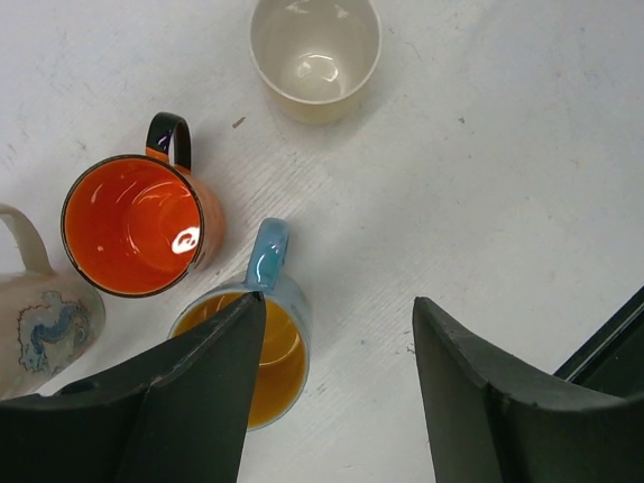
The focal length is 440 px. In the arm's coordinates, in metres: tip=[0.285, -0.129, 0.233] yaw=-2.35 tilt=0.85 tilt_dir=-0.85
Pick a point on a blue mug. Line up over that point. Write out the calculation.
Blue mug: at (282, 336)
Spot straight below the gripper: (326, 265)
Gap right in the image ≈ -0.036 m
Gap up in the image ≈ -0.058 m
Image right, in the arm's axes = (cos(yaw), sin(yaw)) = (cos(-2.35), sin(-2.35)) = (-0.703, -0.711)
Image up, in the arm's axes = (-sin(yaw), cos(yaw)) = (0.711, -0.703)
Move = gap right × image right + gap up × image up = -0.036 × (-0.703, -0.711) + (-0.058) × (0.711, -0.703) = (-0.016, 0.066) m
New position = tip + move = (0.285, -0.129) + (-0.016, 0.066) = (0.269, -0.063) m
Length of the move = √((-0.016)² + 0.066²) = 0.068 m
Lined up to begin with (within 0.02 m)? 0.068 ≥ 0.02, so no
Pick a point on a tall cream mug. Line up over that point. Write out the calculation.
Tall cream mug: at (314, 27)
Spot straight below the gripper: (326, 265)
Gap right in the image ≈ -0.012 m
Gap up in the image ≈ 0.173 m
Image right, in the arm's axes = (cos(yaw), sin(yaw)) = (cos(-2.35), sin(-2.35)) = (-0.703, -0.711)
Image up, in the arm's axes = (-sin(yaw), cos(yaw)) = (0.711, -0.703)
Move = gap right × image right + gap up × image up = -0.012 × (-0.703, -0.711) + 0.173 × (0.711, -0.703) = (0.131, -0.113) m
New position = tip + move = (0.285, -0.129) + (0.131, -0.113) = (0.416, -0.242) m
Length of the move = √(0.131² + (-0.113)²) = 0.173 m
Lined up to begin with (within 0.02 m)? 0.173 ≥ 0.02, so no
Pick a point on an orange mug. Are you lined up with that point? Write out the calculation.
Orange mug: at (143, 224)
Spot straight below the gripper: (326, 265)
Gap right in the image ≈ -0.145 m
Gap up in the image ≈ 0.032 m
Image right, in the arm's axes = (cos(yaw), sin(yaw)) = (cos(-2.35), sin(-2.35)) = (-0.703, -0.711)
Image up, in the arm's axes = (-sin(yaw), cos(yaw)) = (0.711, -0.703)
Move = gap right × image right + gap up × image up = -0.145 × (-0.703, -0.711) + 0.032 × (0.711, -0.703) = (0.125, 0.081) m
New position = tip + move = (0.285, -0.129) + (0.125, 0.081) = (0.410, -0.048) m
Length of the move = √(0.125² + 0.081²) = 0.149 m
Lined up (within 0.02 m)? 0.149 ≥ 0.02, so no
